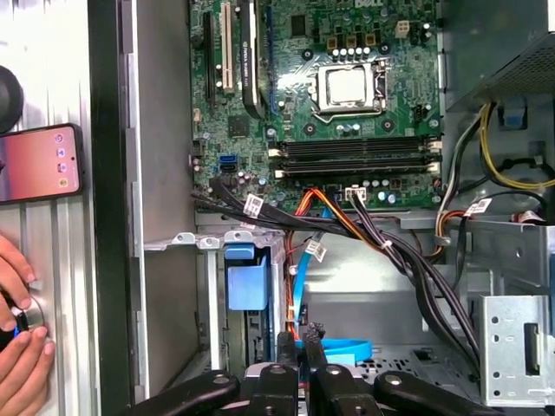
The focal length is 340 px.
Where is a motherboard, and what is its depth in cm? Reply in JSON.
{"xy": [316, 91], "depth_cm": 33.5}
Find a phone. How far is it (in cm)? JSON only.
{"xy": [39, 158], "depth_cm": 37.6}
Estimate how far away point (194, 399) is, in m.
0.097
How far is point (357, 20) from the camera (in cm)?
33.3
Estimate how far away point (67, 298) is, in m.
0.389
